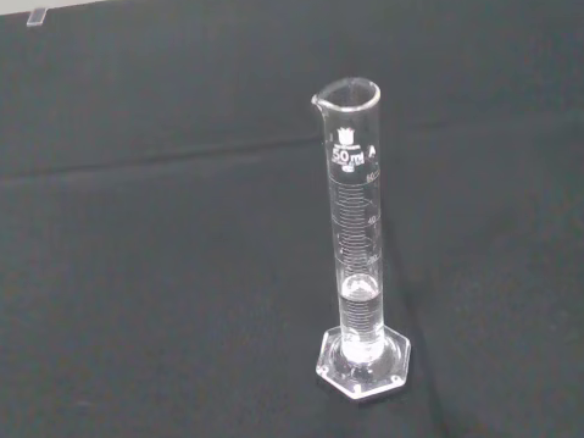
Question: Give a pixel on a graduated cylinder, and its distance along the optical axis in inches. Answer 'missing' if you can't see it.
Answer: (356, 237), 15.4 inches

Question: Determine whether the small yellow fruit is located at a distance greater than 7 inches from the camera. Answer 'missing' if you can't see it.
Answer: missing

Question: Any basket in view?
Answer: No

